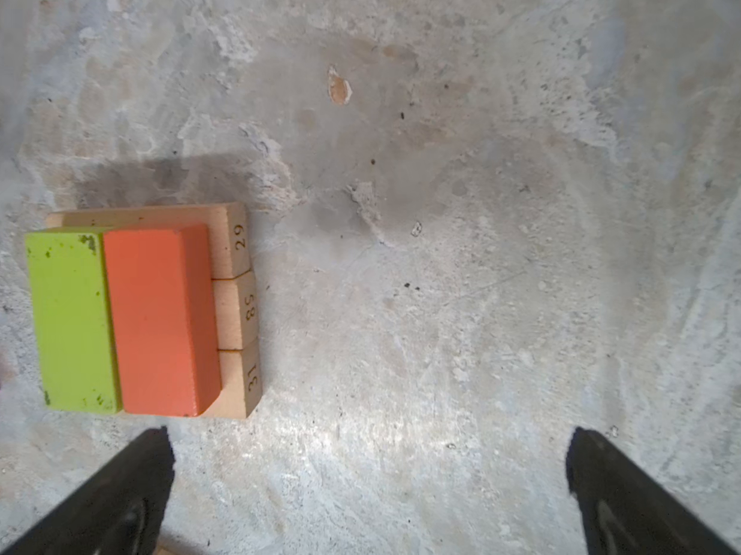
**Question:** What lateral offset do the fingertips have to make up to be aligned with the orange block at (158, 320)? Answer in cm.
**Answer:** left: 6.8cm

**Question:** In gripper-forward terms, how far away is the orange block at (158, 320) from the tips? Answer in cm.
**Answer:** 4.6cm

